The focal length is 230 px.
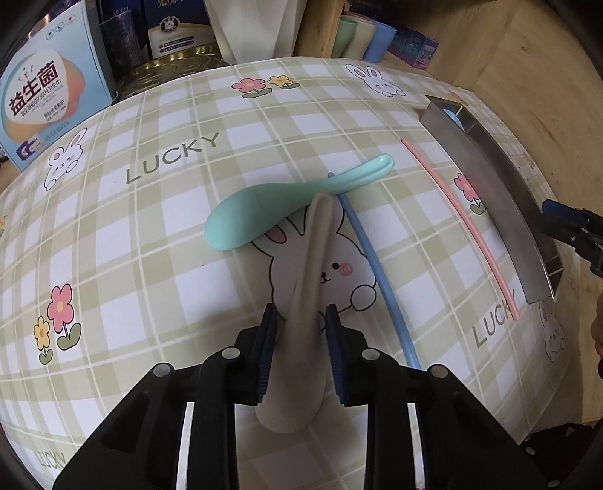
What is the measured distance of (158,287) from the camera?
0.415ft

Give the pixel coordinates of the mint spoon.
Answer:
(271, 207)

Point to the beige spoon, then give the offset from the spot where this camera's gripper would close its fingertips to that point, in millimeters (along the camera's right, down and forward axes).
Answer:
[313, 286], offset (8, -13, 7)

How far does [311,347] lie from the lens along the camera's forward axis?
12.2cm

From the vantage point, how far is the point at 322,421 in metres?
0.109

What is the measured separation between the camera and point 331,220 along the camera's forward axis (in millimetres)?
158

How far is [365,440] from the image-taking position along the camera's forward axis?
10.5 centimetres

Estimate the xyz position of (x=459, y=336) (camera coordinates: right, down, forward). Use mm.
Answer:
(123, 66, 139)

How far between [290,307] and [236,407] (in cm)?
6.9

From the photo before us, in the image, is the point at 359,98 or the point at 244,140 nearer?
the point at 244,140

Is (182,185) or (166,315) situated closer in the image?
(166,315)

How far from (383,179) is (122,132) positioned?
27.8 centimetres

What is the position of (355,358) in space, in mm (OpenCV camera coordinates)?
(20, 38, 75)

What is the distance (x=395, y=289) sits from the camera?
14.8cm

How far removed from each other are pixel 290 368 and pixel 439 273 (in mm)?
130

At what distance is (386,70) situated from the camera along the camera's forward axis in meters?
0.312

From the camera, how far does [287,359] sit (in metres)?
0.119

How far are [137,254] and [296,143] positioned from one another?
0.156m

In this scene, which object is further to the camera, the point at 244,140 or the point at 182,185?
the point at 244,140
